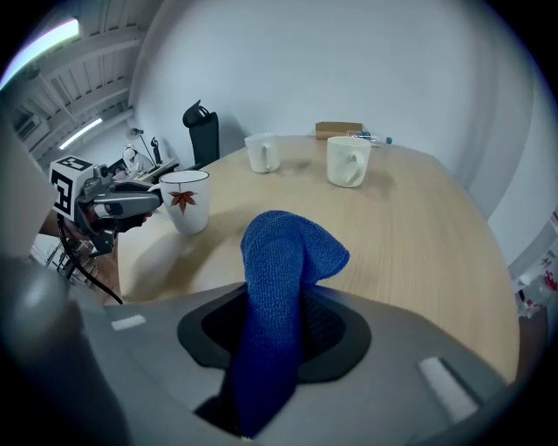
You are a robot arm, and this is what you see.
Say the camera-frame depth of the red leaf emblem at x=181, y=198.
It's about 16.6 cm away.
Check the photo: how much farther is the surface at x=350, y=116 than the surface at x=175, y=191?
Depth difference is 36.9 cm.
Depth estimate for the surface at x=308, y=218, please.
It's roughly 20.6 cm from the lens.
